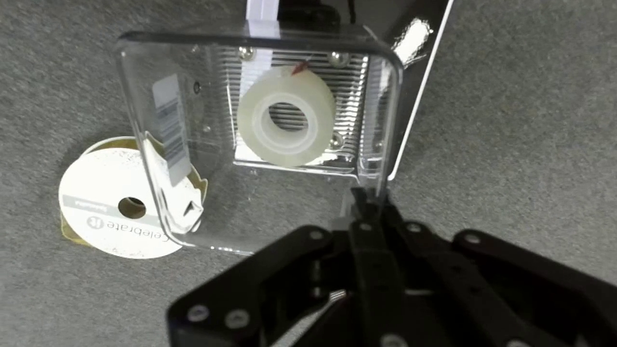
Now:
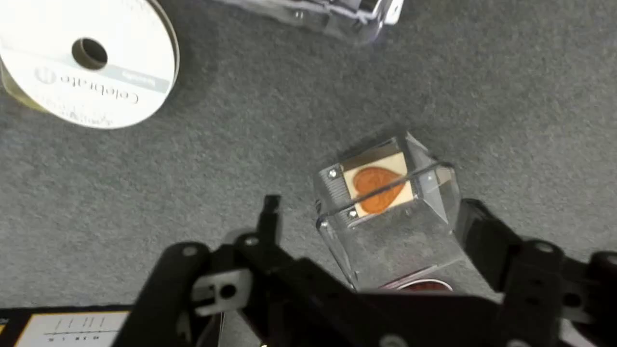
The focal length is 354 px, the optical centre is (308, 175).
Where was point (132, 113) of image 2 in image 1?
[162, 248]
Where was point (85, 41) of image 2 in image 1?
[131, 199]
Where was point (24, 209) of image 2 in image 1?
[67, 310]
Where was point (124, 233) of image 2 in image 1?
[149, 327]
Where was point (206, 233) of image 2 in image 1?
hidden
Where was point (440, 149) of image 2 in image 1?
hidden
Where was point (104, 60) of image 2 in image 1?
[143, 212]
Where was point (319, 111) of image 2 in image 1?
hidden
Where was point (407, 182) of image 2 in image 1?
hidden
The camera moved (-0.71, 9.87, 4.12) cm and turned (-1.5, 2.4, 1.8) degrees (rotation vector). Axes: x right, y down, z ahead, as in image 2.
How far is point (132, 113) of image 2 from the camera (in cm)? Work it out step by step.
Match in image 1: (162, 248)
Lens distortion: small
Without the rotation = (162, 248) rotated by (1.5, -2.4, -1.8) degrees = (147, 244)
Parallax in y = 244 - 113 = 131 px
Pixels from centre = 244 - 175 = 69 px
Depth = (focal length × move down - pixels from centre × move ahead) / parallax = (354 × 9.87 - 69 × 4.12) / 131 = (3493.98 - 284.28) / 131 = 3209.7 / 131 = 24.5 cm
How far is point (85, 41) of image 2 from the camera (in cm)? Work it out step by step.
Match in image 1: (131, 199)
Lens distortion: small
Without the rotation = (131, 199) rotated by (1.5, -2.4, -1.8) degrees = (113, 196)
Parallax in y = 196 - 41 = 155 px
Pixels from centre = 196 - 175 = 21 px
Depth = (focal length × move down - pixels from centre × move ahead) / parallax = (354 × 9.87 - 21 × 4.12) / 155 = (3493.98 - 86.52) / 155 = 3407.46 / 155 = 22.0 cm
